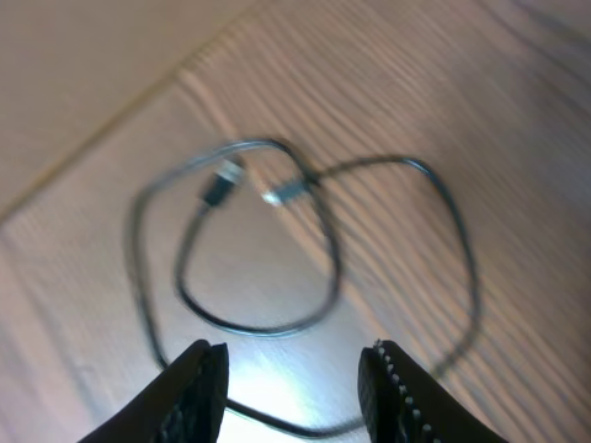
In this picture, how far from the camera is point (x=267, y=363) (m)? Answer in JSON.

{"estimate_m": 0.265}

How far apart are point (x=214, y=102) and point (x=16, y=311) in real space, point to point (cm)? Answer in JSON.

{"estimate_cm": 22.2}

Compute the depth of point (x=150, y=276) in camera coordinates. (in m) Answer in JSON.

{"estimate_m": 0.290}

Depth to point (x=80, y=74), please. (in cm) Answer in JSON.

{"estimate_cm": 26.1}

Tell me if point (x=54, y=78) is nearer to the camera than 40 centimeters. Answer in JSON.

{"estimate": true}

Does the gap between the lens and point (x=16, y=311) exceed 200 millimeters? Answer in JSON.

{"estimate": true}

